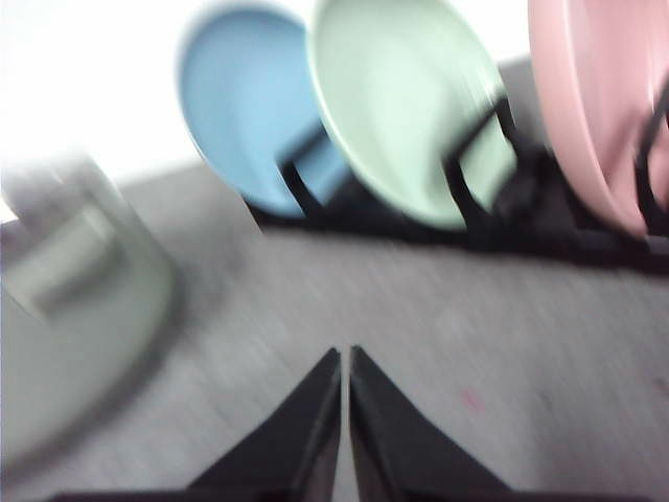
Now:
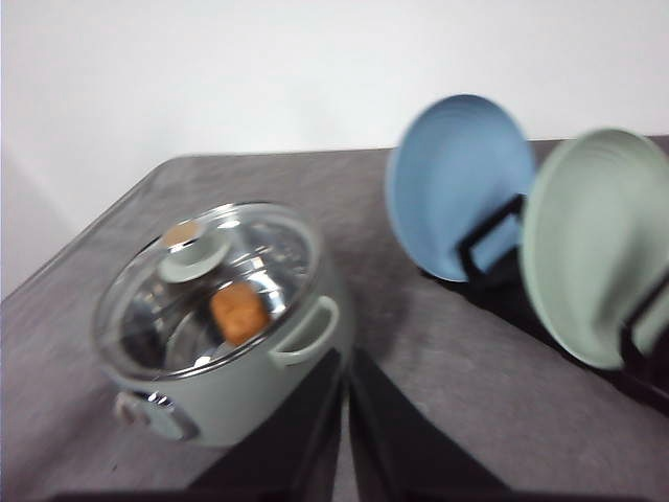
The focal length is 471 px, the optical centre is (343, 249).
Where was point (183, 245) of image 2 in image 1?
out of view
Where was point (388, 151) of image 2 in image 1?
hidden
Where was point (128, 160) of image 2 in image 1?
out of view
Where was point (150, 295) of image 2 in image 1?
out of view
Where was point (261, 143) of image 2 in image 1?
hidden
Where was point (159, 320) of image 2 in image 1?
out of view
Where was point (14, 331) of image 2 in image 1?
out of view
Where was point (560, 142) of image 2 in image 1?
hidden
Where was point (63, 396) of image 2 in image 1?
out of view
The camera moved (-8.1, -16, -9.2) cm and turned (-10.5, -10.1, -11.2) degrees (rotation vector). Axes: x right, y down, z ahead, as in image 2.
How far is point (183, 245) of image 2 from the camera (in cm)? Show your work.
Match in image 1: out of view, so can't triangulate
Depth ≈ 42.8 cm
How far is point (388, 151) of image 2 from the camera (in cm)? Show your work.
Match in image 1: hidden, so can't triangulate
Depth ≈ 83.0 cm
